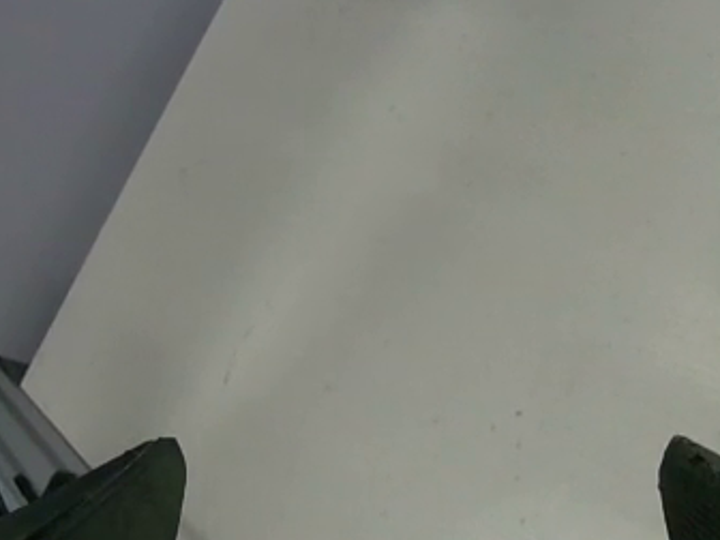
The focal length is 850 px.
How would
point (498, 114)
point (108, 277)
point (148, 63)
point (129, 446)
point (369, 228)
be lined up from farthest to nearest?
1. point (148, 63)
2. point (108, 277)
3. point (129, 446)
4. point (369, 228)
5. point (498, 114)

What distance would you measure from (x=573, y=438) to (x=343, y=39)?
0.363 metres

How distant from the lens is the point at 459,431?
0.424 metres

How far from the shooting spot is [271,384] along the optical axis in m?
0.535

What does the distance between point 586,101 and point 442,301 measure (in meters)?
0.132

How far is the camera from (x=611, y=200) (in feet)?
1.371

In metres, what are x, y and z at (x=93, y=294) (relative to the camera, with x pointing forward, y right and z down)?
(0.732, -0.225, 0.022)

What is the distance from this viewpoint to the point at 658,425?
0.355 metres

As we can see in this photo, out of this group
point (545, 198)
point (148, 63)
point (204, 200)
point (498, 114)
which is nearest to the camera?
point (545, 198)

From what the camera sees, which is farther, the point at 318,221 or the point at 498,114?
the point at 318,221

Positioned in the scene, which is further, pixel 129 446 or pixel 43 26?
pixel 43 26

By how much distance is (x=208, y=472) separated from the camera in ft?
1.780

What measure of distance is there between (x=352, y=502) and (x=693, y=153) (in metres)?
0.251

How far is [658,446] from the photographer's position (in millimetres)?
351

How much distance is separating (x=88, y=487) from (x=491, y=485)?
30.9 cm

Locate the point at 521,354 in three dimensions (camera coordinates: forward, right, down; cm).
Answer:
(41.7, 8.1, 4.3)

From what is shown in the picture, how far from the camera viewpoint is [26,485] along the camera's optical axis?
0.656 metres

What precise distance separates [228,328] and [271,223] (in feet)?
0.260

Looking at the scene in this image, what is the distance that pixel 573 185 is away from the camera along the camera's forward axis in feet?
1.436

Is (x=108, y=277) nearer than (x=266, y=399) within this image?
No

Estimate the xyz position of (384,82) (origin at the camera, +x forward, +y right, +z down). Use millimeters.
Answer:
(576, 17, -124)

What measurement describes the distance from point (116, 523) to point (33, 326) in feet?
2.416

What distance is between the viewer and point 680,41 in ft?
1.403
